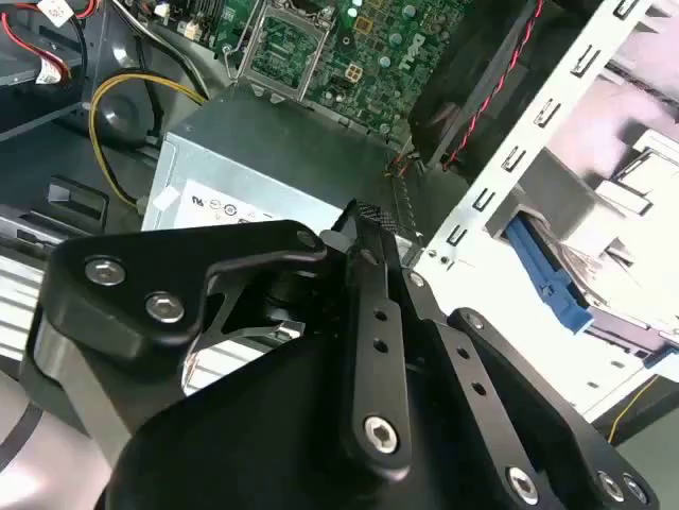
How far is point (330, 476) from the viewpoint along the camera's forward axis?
0.061m

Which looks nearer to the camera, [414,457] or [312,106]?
[414,457]

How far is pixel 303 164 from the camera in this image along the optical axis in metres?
0.240

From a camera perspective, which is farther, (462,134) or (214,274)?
(462,134)

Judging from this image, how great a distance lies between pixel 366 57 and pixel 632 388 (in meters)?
0.496

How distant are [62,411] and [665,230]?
48.1 cm

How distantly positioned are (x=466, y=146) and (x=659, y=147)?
241 mm

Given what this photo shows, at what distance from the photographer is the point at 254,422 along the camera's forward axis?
2.54 inches

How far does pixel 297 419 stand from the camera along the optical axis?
6.9 centimetres

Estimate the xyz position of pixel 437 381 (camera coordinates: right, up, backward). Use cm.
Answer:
(2.1, -2.7, -8.9)

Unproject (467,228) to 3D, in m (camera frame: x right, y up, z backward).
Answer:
(0.063, 0.012, -0.204)

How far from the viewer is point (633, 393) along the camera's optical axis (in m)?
1.672

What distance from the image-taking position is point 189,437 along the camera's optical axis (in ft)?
0.190

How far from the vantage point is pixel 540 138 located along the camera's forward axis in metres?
0.177

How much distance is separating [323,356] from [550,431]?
0.168ft

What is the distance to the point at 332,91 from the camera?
31.7cm

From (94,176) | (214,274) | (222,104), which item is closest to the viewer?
(214,274)

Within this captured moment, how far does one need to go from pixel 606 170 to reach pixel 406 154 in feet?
0.625

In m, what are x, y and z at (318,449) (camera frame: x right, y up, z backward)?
(-0.003, -0.030, -0.065)

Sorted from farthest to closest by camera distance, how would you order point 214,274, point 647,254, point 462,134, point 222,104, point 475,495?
point 647,254
point 222,104
point 462,134
point 214,274
point 475,495

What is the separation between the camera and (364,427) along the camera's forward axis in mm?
63

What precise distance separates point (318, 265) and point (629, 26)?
14.8 centimetres
